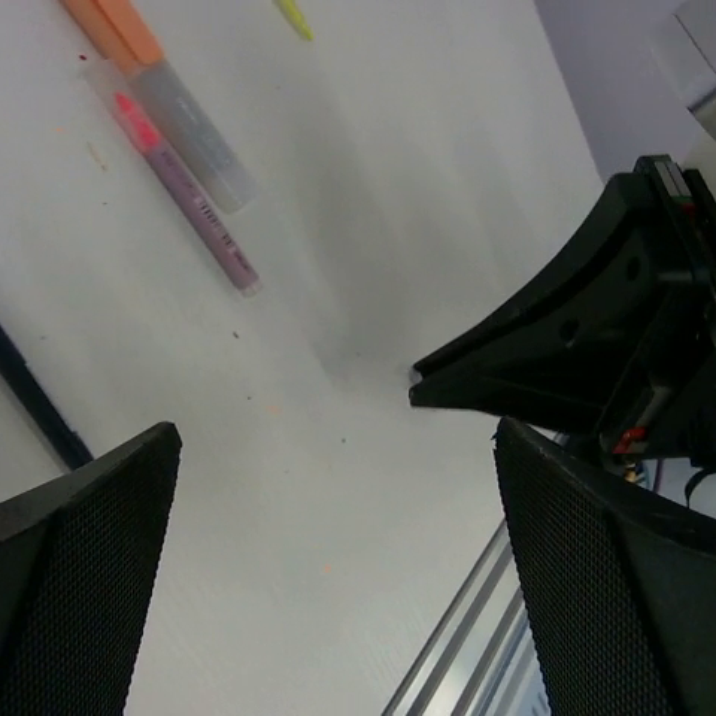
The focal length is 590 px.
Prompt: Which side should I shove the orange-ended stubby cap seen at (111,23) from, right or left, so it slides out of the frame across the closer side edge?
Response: Right

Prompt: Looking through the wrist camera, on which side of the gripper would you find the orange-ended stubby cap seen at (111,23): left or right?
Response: Left

